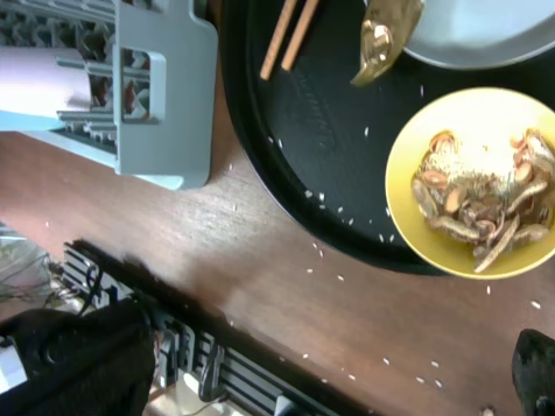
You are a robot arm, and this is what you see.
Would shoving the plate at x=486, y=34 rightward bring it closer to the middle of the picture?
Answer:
No
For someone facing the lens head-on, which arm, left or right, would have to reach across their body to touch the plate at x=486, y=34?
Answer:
Right
